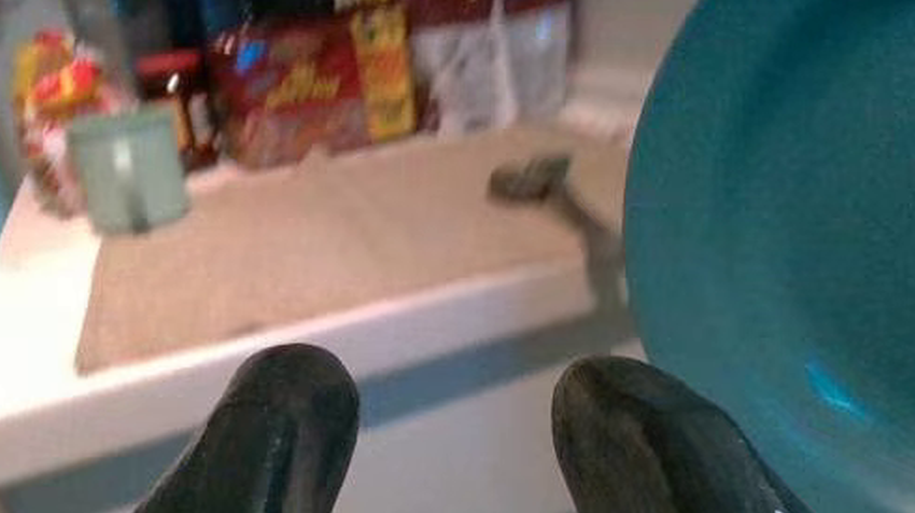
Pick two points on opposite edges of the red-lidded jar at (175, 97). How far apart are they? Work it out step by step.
True size ≈ 10.5 cm
Opposite edges: (167, 52), (188, 169)
Size in pixels = √((188 − 167)² + (169 − 52)²) = 119 px
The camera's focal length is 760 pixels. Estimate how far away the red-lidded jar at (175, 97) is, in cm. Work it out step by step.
Distance from the camera = focal length × true size ÷ size in pixels = 760 × 10.5 ÷ 119 = 67.1 cm
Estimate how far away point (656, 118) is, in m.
0.250
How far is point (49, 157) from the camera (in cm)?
58.2
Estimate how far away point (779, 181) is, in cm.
25.5
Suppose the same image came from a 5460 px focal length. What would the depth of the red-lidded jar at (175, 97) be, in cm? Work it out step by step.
Distance from the camera = focal length × true size ÷ size in pixels = 5460 × 10.5 ÷ 119 = 481.8 cm
